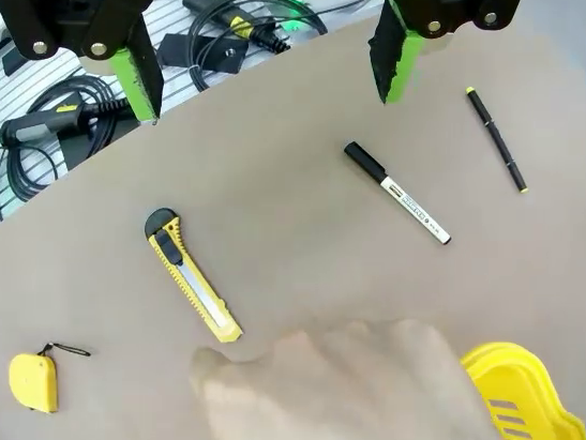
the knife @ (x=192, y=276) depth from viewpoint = 14.0 inches
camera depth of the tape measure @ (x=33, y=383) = 12.2 inches
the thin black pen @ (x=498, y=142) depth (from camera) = 15.1 inches
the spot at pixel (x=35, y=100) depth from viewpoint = 22.3 inches
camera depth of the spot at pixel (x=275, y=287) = 14.0 inches
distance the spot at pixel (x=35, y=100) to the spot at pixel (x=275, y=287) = 22.3 inches
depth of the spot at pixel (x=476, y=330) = 13.3 inches
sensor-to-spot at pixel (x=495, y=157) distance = 15.1 inches
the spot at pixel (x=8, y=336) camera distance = 13.5 inches
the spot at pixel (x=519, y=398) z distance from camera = 6.5 inches
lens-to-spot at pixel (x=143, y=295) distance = 14.0 inches
